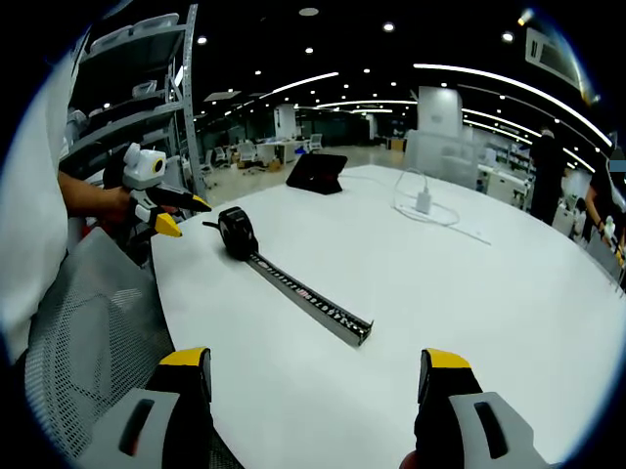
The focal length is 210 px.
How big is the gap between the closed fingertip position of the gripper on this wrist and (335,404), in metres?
0.09

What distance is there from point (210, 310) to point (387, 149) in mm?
5707

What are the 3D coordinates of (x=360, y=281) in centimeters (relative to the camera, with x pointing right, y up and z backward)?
(6.5, -4.8, -29.3)

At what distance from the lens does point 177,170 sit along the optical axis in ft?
3.21

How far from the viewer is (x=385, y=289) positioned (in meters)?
0.28

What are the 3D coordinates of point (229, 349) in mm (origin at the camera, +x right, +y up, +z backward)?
(-99, -115, -202)

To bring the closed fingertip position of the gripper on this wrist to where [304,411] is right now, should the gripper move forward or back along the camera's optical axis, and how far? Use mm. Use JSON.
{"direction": "forward", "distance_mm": 20}

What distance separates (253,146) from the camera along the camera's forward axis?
449.9 cm

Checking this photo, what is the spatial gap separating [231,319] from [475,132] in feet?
20.20

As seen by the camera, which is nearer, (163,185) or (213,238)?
(163,185)

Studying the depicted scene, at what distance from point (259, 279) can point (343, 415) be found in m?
0.22

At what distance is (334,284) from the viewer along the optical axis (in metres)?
0.29

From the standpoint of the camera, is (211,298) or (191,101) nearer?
(211,298)

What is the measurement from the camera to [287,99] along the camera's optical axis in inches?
182.60

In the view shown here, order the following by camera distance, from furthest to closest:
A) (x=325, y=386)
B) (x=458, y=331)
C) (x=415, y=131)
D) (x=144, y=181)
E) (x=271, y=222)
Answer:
(x=415, y=131) > (x=271, y=222) > (x=144, y=181) > (x=458, y=331) > (x=325, y=386)

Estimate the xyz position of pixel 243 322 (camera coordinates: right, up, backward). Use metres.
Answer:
(-0.091, -0.093, -0.236)

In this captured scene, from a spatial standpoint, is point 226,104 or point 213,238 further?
point 226,104

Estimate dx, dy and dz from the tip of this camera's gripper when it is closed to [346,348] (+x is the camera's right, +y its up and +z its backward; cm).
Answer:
(2.9, -4.6, -7.9)

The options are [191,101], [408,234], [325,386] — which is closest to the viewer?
[325,386]

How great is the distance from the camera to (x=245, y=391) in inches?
6.32

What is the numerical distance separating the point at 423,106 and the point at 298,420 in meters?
5.54

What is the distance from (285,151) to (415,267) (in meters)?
4.51

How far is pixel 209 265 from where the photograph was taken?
34.4 cm

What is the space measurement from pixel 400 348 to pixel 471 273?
0.707 ft

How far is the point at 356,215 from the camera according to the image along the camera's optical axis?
48.5 cm

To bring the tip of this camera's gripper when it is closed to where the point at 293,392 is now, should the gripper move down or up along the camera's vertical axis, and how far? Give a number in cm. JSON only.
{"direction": "down", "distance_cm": 7.5}

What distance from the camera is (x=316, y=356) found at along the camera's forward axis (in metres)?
0.20
